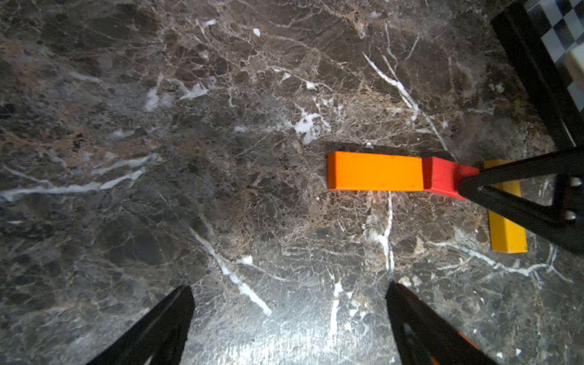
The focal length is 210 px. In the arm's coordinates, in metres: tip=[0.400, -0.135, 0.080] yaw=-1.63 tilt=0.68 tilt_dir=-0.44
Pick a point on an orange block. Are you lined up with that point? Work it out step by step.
Orange block: at (357, 171)
Going straight down, the gripper lands at: (263, 261)
Offset right in the image ≈ 0.074 m
Offset up in the image ≈ 0.065 m
Image right, in the arm's axes = (cos(yaw), sin(yaw)) = (cos(-1.63), sin(-1.63)) = (-0.059, -0.998)
Image up, in the arm's axes = (-sin(yaw), cos(yaw)) = (0.998, -0.059)
Move = offset right · image right + offset up · image up = 0.074 · (-0.059, -0.998) + 0.065 · (0.998, -0.059) = (0.061, -0.078) m
New position = tip + move = (0.400, -0.135) + (0.061, -0.078) = (0.461, -0.213) m
Distance to move = √(0.061² + (-0.078)²) = 0.099 m
Lined up (within 0.02 m)? 0.099 ≥ 0.02, so no
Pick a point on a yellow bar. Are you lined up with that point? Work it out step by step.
Yellow bar: at (508, 233)
Going straight down, the gripper lands at: (263, 261)
Offset right in the image ≈ 0.250 m
Offset up in the image ≈ 0.012 m
Image right, in the arm's axes = (cos(yaw), sin(yaw)) = (cos(-1.63), sin(-1.63)) = (-0.059, -0.998)
Image up, in the arm's axes = (-sin(yaw), cos(yaw)) = (0.998, -0.059)
Move = offset right · image right + offset up · image up = 0.250 · (-0.059, -0.998) + 0.012 · (0.998, -0.059) = (-0.003, -0.250) m
New position = tip + move = (0.400, -0.135) + (-0.003, -0.250) = (0.397, -0.385) m
Distance to move = √((-0.003)² + (-0.250)²) = 0.250 m
Lined up (within 0.02 m)? 0.250 ≥ 0.02, so no
